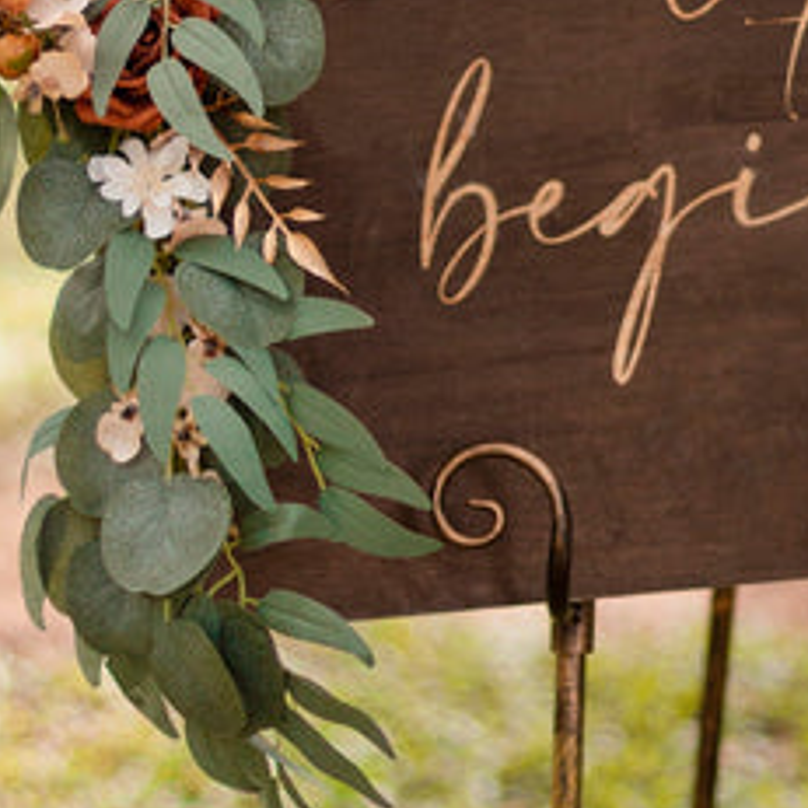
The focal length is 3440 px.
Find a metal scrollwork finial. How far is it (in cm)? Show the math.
Location: (501, 515)
Opposite edges: (452, 456), (568, 568)
Apparent size = sqrt((568 - 452)**2 + (568 - 456)**2) = 161 px
True size ~ 6.9 cm
Depth = focal length * true size / apparent size = 3440 * 6.9 / 161 = 147.4 cm
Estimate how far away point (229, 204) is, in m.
1.448
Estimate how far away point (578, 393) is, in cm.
148.7
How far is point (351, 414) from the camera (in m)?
1.451
